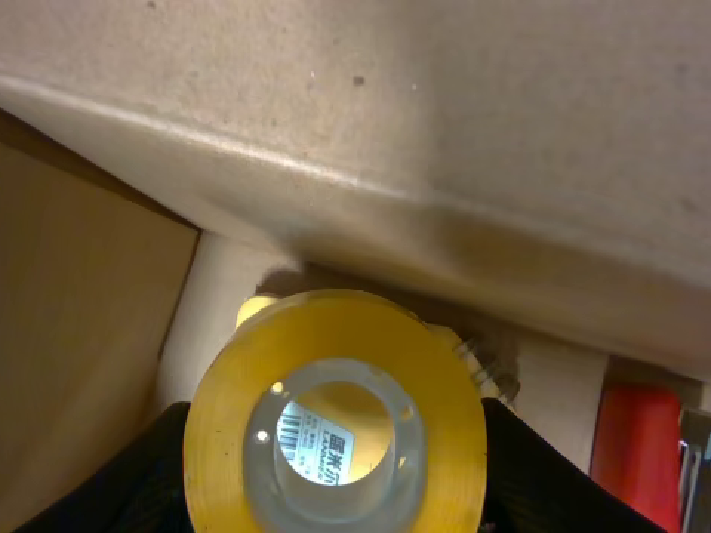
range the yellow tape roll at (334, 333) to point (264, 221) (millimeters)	29
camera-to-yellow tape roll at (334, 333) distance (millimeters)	80
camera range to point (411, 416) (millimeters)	79
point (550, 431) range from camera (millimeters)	142
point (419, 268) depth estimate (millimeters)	97
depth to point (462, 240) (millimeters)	65
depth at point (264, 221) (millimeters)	96
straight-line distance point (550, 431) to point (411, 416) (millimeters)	81
